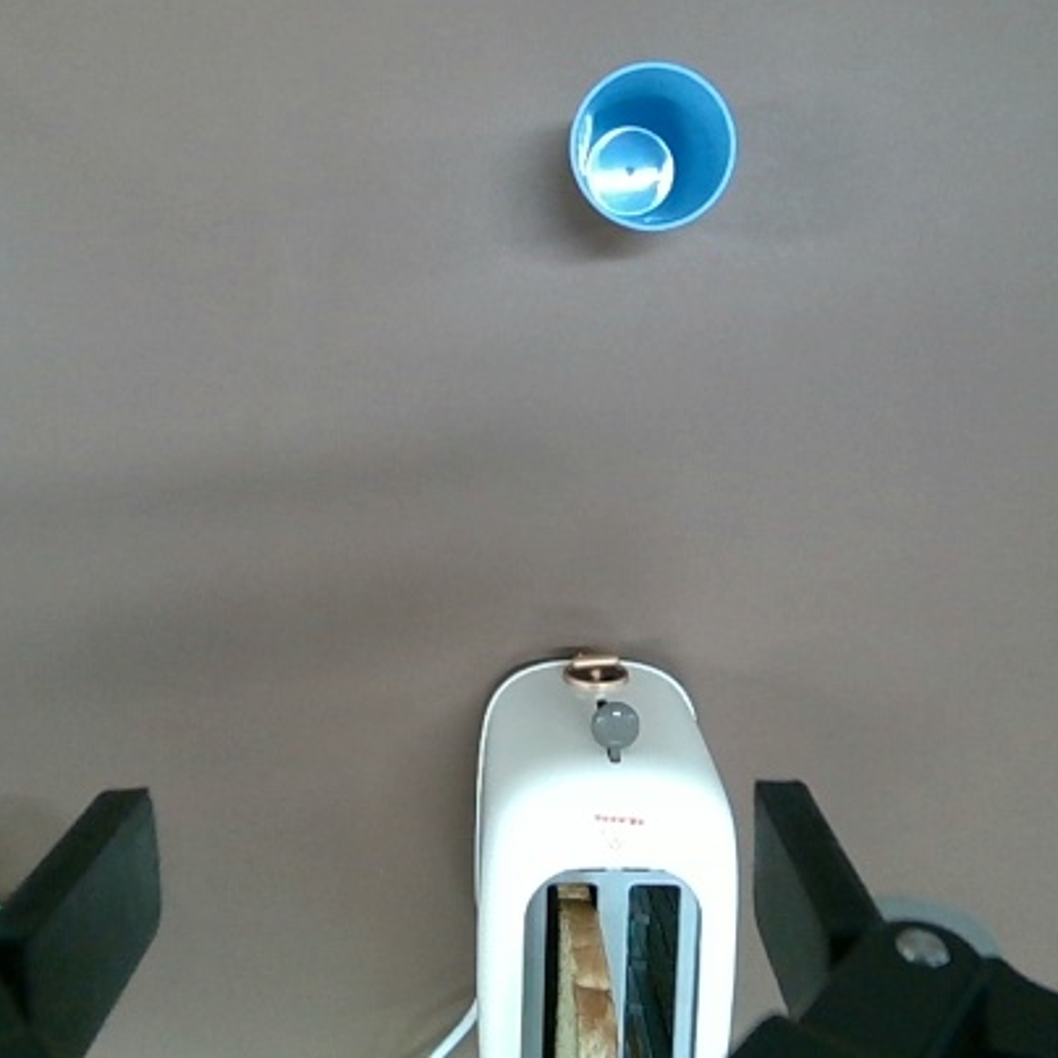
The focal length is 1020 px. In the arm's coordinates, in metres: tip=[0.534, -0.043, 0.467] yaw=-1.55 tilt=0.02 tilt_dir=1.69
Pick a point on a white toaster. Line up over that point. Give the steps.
White toaster: pixel (608, 849)
Where the gripper would land: (511, 440)
Error right in the picture ≈ 0.050 m
Error up in the picture ≈ -0.191 m
Picture right, in the arm's axes = (cos(yaw), sin(yaw)) = (cos(-1.55), sin(-1.55)) = (0.021, -1.000)
Picture up, in the arm's axes = (-sin(yaw), cos(yaw)) = (1.000, 0.021)
Move = error right · picture right + error up · picture up = 0.050 · (0.021, -1.000) + (-0.191) · (1.000, 0.021) = (-0.190, -0.054) m
Target = tip + move = (0.534, -0.043) + (-0.190, -0.054) = (0.344, -0.097) m
Distance to move = √((-0.190)² + (-0.054)²) = 0.198 m
Lined up before the move (within 0.02 m)? 0.198 ≥ 0.02, so no
